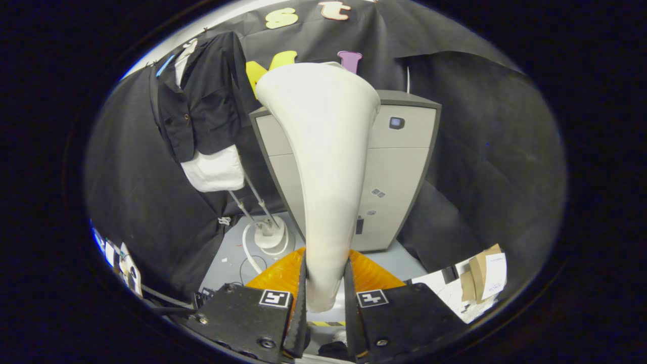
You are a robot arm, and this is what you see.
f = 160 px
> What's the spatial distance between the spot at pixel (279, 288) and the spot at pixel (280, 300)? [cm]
2.0
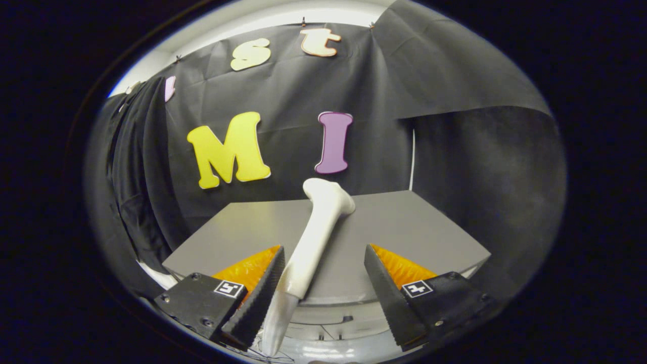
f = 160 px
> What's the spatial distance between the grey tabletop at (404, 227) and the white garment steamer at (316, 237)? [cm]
14.5
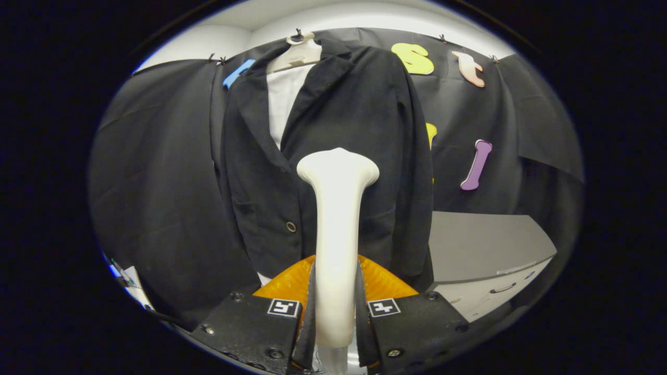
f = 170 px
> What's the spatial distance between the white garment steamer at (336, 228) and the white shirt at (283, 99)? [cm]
27.2
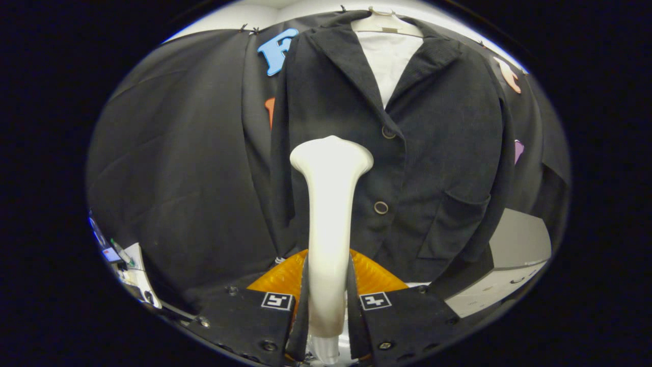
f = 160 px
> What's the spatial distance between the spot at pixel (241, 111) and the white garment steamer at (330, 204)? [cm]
84.1
